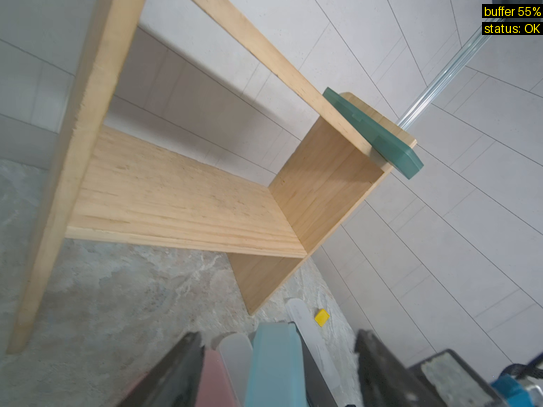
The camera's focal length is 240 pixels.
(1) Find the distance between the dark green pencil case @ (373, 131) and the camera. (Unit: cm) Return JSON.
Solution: {"value_cm": 33.5}
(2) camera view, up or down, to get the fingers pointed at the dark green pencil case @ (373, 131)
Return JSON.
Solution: {"value": "up"}
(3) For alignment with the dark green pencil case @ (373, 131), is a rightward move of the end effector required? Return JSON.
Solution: {"value": true}
